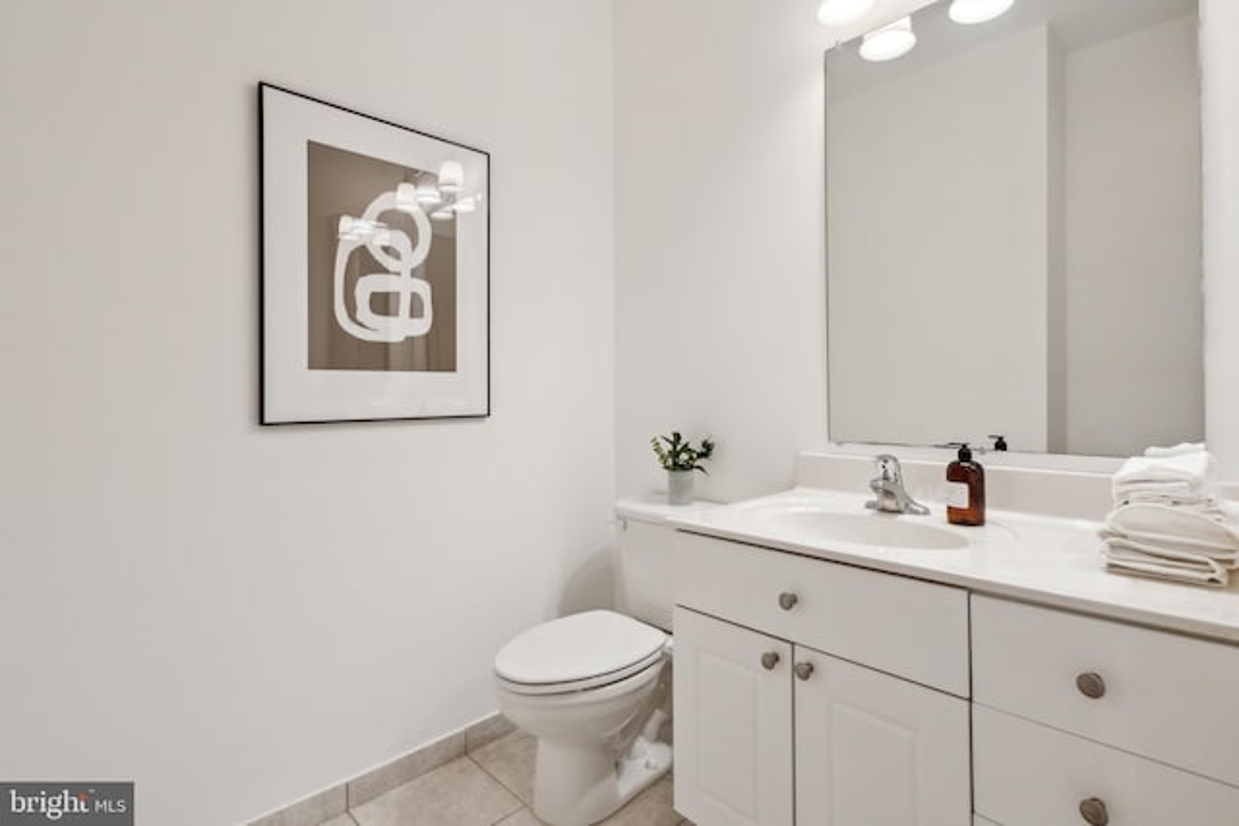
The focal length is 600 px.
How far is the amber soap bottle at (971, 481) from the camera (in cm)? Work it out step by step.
Endpoints: (965, 443), (965, 525)
Physical size ≈ 17.3 cm
Size in pixels = 525 − 443 = 82 px
Distance from the camera = focal length × physical size ÷ size in pixels = 600 × 17.3 ÷ 82 = 126.6 cm
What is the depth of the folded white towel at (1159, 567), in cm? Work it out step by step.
Endpoints: (1104, 562), (1229, 576)
Physical size ≈ 18.4 cm
Size in pixels = √((1229 − 1104)² + (576 − 562)²) = 126 px
Distance from the camera = focal length × physical size ÷ size in pixels = 600 × 18.4 ÷ 126 = 87.6 cm
